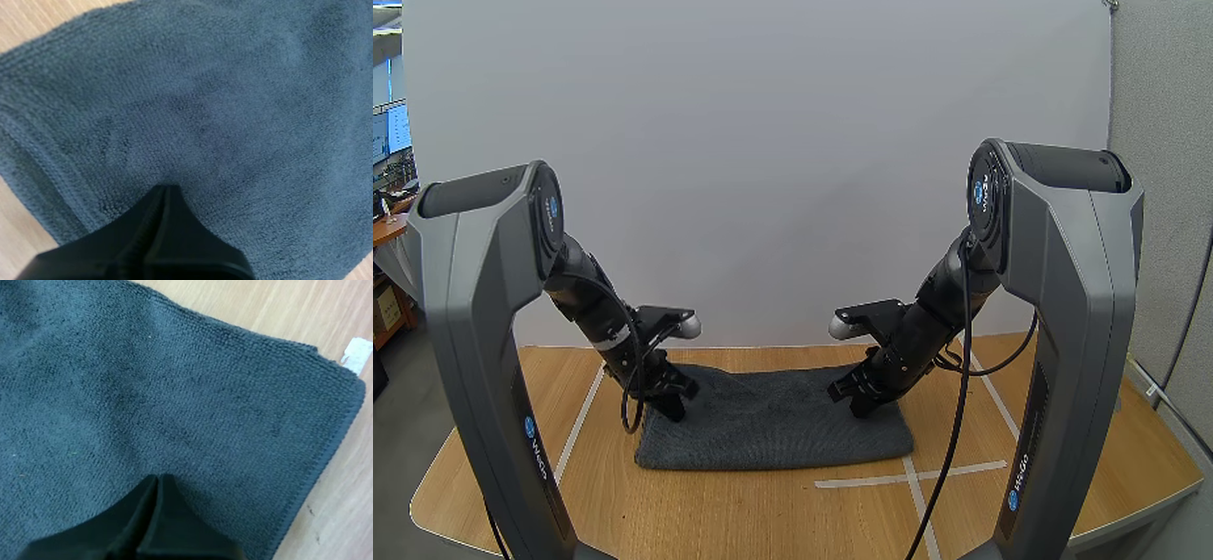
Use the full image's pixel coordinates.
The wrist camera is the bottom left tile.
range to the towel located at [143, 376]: 5.2in
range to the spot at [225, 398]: 4.7in
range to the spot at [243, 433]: 4.6in
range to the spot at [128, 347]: 5.3in
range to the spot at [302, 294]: 5.4in
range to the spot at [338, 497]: 4.6in
